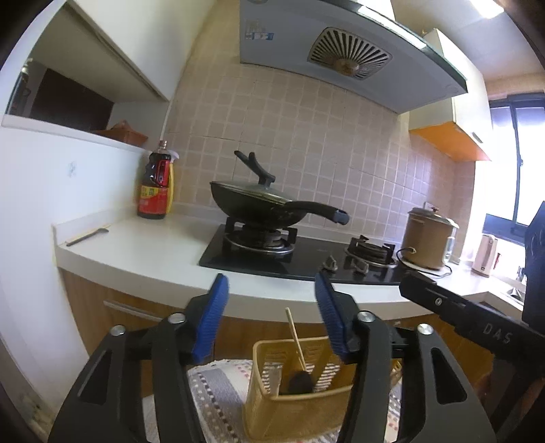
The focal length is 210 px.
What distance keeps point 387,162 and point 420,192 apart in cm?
32.5

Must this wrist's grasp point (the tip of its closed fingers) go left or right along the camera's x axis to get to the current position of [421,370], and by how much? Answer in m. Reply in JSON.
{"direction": "right", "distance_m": 0.053}

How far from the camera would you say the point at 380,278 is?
20.45 inches

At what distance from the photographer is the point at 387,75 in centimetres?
64.3

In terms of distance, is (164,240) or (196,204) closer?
(164,240)

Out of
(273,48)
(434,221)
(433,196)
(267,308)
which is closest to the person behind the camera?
(267,308)

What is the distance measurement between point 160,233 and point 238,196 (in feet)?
0.879

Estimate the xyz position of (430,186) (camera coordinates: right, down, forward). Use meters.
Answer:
(0.999, -0.250, 1.023)

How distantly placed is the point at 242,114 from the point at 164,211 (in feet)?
1.729

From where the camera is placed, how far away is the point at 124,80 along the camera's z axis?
0.476 metres

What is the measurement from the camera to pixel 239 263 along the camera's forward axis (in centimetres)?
46.3

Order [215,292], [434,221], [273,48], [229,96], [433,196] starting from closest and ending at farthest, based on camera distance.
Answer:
1. [215,292]
2. [273,48]
3. [434,221]
4. [229,96]
5. [433,196]

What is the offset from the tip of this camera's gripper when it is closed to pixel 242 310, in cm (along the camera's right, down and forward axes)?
(-5.2, 11.4, 21.4)

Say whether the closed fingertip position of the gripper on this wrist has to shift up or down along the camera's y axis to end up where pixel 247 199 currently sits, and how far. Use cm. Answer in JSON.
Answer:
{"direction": "up", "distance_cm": 10.0}

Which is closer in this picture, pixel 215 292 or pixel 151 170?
pixel 215 292

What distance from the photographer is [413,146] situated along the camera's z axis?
3.136 ft

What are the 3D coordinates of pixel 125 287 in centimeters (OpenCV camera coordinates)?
(-27.4, 11.5, 31.1)

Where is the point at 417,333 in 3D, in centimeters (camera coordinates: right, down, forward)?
(6.0, 4.4, 6.2)

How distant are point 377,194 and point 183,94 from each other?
1.080m

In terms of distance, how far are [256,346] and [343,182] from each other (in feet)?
2.969

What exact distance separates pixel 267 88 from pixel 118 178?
28.84 inches

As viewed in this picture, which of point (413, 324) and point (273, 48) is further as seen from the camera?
point (273, 48)

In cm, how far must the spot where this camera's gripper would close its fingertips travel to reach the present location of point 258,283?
27.4

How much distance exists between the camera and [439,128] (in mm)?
733

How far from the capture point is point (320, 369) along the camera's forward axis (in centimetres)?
21.8

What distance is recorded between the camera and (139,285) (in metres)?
0.312

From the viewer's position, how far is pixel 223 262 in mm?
442
